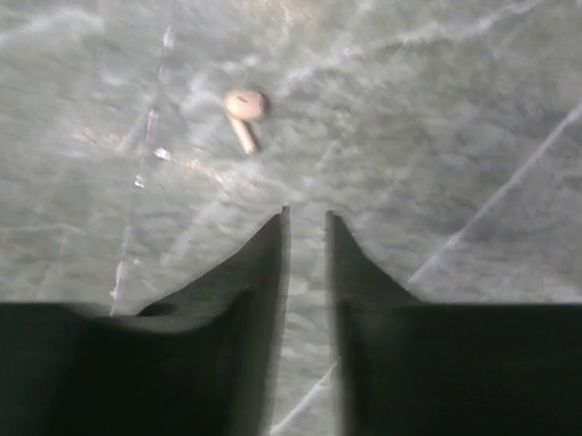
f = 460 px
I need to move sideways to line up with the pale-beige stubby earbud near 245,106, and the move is 3.2 cm to the left.
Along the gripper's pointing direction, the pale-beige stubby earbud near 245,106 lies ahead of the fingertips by 8.0 cm.
